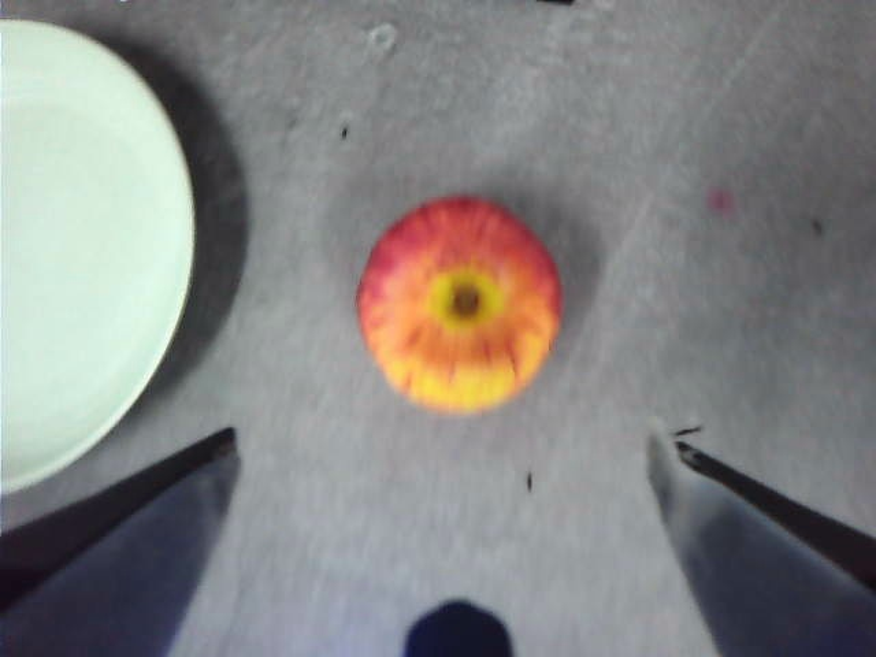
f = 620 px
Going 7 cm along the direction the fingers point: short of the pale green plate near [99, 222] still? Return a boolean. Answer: True
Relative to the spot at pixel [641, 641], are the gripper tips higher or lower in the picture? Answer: The gripper tips are higher in the picture.
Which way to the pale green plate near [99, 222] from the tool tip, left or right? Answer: Left, judging by the image.
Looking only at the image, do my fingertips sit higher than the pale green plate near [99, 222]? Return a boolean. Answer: False.
